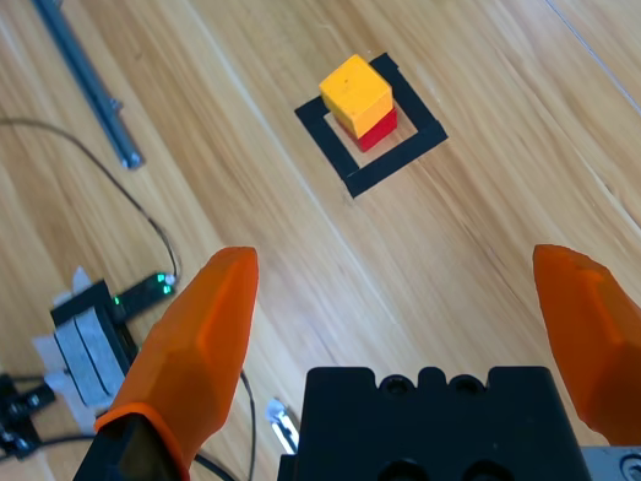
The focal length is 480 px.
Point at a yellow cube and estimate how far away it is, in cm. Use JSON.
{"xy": [357, 93], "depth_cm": 36.4}
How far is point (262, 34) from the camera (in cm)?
46.1
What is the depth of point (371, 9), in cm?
45.8
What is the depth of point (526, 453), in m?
0.069
